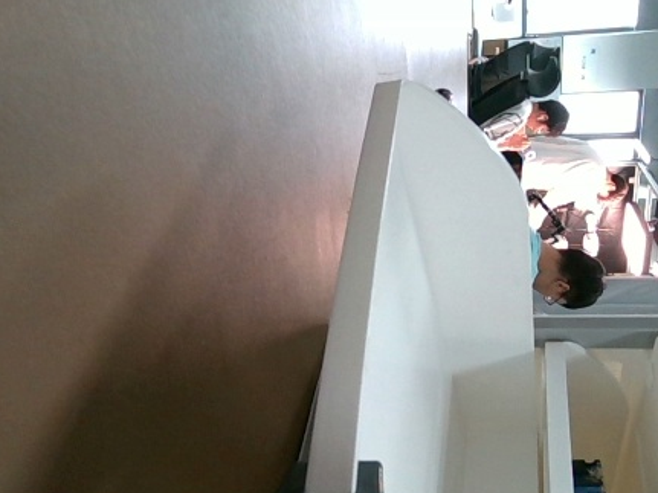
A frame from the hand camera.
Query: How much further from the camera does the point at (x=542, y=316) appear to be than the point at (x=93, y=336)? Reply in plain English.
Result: 0.207 m.
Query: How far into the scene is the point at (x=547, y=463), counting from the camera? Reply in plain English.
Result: The camera is 0.321 m from the point at (x=547, y=463).
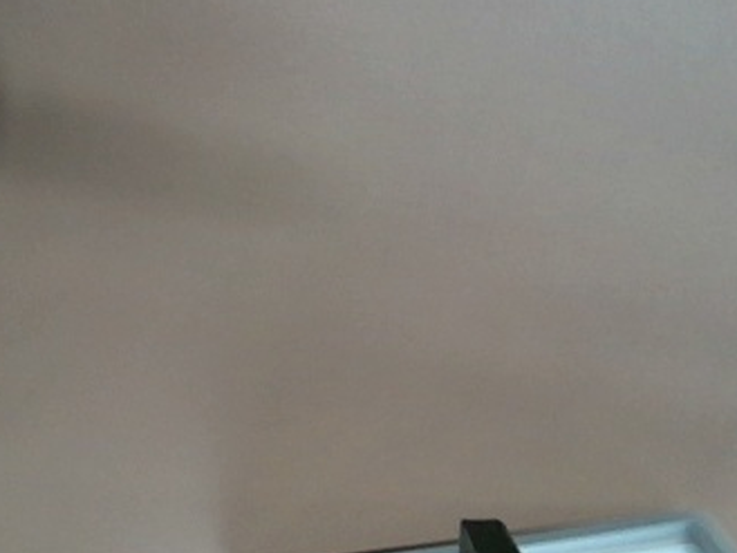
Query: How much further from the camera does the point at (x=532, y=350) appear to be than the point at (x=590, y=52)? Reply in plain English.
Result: 0.067 m.
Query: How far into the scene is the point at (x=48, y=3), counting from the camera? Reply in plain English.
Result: The camera is 0.355 m from the point at (x=48, y=3).
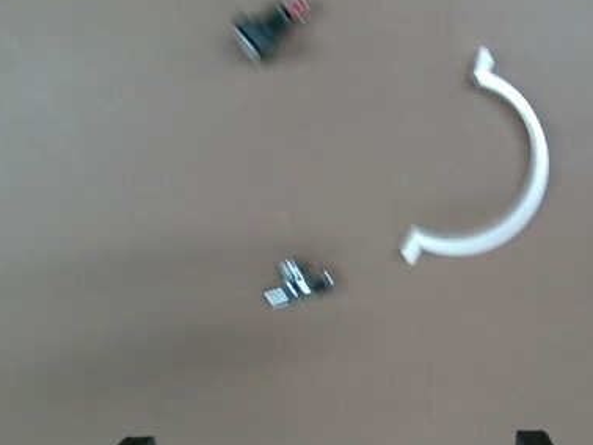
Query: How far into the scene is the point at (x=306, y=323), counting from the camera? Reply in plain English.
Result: The camera is 0.569 m from the point at (x=306, y=323).
